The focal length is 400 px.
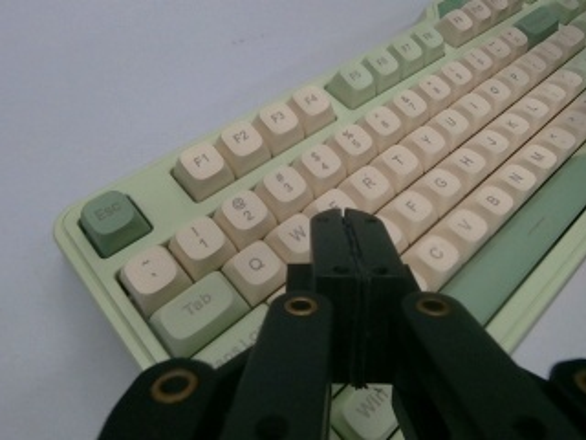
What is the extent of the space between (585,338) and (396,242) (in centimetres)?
8.9

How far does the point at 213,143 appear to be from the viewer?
161 mm

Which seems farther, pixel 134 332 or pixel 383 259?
pixel 134 332

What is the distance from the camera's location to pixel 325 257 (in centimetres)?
7.8

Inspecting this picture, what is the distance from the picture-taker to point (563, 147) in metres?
0.175

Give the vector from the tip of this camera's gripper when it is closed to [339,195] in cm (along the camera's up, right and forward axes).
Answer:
(1.7, 0.6, 3.9)

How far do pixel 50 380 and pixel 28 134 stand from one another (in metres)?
0.131

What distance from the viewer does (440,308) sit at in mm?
66

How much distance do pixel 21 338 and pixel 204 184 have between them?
3.46 inches

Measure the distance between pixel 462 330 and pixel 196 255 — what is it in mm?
91

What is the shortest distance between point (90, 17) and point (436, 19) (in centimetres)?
22.6

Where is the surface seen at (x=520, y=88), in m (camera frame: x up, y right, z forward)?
(0.067, 0.116, 0.199)

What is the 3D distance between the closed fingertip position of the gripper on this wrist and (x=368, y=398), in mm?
44

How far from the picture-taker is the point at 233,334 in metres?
0.122

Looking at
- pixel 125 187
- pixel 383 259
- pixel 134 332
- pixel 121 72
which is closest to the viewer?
pixel 383 259

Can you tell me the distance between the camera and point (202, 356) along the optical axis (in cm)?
11.8

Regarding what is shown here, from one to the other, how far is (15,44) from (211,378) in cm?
28.4

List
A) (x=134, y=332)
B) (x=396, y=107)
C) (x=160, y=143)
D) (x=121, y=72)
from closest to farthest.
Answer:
(x=134, y=332)
(x=396, y=107)
(x=160, y=143)
(x=121, y=72)

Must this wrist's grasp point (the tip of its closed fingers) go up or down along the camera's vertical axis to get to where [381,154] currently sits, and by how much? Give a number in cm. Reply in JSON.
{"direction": "up", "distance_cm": 3.5}

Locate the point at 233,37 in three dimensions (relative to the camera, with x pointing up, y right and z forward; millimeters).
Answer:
(121, -39, 263)

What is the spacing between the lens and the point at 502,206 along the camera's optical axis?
0.505 ft

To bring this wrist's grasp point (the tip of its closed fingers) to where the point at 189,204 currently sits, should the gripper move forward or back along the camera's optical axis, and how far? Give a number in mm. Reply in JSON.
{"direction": "forward", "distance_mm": 36}

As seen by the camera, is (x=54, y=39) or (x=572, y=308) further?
(x=54, y=39)

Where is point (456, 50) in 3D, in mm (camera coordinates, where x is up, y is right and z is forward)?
(94, 91, 217)

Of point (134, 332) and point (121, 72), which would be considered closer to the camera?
point (134, 332)

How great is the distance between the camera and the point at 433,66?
207 mm

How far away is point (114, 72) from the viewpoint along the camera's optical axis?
0.779 ft
